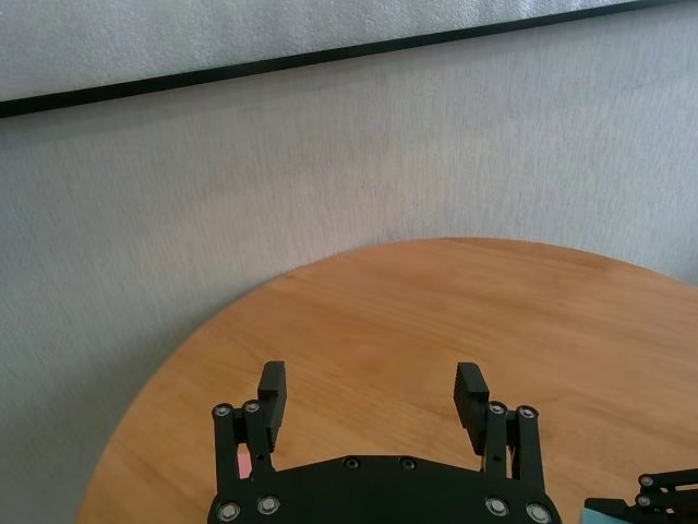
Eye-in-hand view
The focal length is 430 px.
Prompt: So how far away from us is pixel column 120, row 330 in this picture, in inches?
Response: 19.2 inches

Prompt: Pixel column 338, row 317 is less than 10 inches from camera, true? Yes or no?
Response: No

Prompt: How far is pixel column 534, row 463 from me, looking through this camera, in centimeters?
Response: 12.3 centimeters

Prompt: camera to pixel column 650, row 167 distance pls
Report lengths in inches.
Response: 33.1 inches

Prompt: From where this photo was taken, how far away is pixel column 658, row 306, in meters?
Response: 0.419 meters

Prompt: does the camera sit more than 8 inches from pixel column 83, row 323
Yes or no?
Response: Yes

